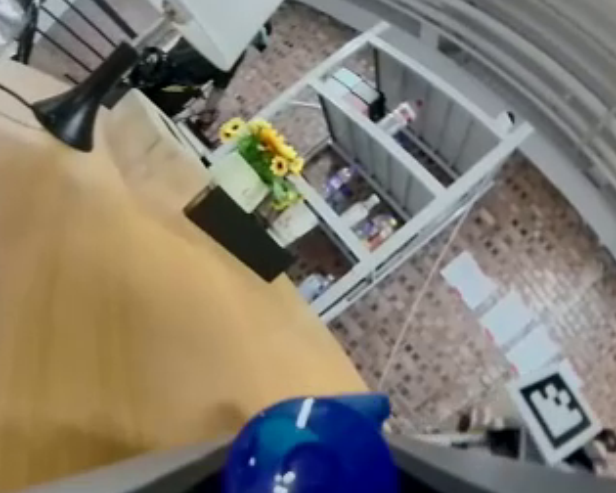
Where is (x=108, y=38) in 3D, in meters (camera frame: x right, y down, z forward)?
(-1.852, -2.074, 2.238)

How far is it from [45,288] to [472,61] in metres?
2.717

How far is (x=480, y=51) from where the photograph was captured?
167.3 centimetres

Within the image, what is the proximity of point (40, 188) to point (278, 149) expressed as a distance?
0.434 m

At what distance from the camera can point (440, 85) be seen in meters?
1.280

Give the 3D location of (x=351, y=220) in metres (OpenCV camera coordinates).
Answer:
(0.192, -0.120, 1.319)

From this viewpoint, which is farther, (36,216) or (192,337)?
(192,337)

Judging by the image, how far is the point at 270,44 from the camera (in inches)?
94.24

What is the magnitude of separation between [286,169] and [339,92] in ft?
3.580

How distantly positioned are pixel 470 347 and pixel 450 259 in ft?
1.723

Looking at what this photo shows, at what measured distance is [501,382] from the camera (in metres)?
1.425

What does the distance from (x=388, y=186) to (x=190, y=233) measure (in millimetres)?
1466

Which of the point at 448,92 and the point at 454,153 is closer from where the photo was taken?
the point at 448,92

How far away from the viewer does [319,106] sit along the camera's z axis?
165.1 centimetres

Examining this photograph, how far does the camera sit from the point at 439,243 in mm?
1701

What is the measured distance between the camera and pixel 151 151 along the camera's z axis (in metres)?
0.372

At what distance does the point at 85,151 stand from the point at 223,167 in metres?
0.276

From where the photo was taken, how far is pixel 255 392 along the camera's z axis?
0.860 feet

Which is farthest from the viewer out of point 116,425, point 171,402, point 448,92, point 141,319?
point 448,92

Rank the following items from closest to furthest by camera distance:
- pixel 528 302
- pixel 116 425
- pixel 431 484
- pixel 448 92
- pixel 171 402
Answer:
1. pixel 431 484
2. pixel 116 425
3. pixel 171 402
4. pixel 448 92
5. pixel 528 302

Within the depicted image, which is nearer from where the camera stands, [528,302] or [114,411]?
[114,411]

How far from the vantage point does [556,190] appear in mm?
1609

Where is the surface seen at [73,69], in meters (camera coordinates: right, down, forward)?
(-2.217, -1.807, 2.217)
